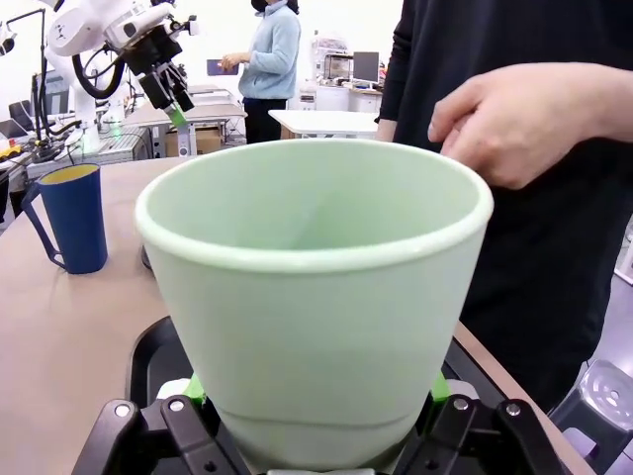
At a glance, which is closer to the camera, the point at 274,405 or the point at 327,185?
the point at 274,405

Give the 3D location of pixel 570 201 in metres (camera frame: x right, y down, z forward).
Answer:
(0.241, -0.042, 0.282)

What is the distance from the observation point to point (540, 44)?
0.25 m

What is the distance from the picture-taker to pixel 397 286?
5.7 centimetres

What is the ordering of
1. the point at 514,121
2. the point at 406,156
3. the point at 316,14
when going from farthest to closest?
the point at 316,14, the point at 514,121, the point at 406,156

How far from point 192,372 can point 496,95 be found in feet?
1.01

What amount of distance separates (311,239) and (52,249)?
1.338 ft

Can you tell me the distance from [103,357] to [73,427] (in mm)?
76

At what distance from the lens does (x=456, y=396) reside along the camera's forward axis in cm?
9.5

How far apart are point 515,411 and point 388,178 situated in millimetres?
82

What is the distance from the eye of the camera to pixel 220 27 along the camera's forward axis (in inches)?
134.11

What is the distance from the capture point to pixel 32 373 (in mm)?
228

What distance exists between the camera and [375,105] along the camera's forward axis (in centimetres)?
398.1

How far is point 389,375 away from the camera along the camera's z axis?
0.07 meters

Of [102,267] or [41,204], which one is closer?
[102,267]

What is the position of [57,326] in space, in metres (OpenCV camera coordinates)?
(-0.260, 0.080, 0.284)

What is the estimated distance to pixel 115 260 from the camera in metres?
0.40
